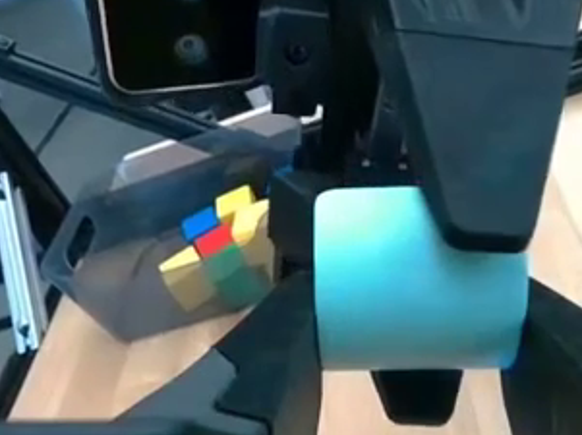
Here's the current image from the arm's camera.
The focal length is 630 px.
Prompt: From this vantage point, how far off is the light blue block located at (418, 300)? Use centimetres. Format: JSON
Response: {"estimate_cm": 8.7}

Prompt: the light blue block located at (418, 300) broader than 1 cm
Format: JSON
Response: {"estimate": true}

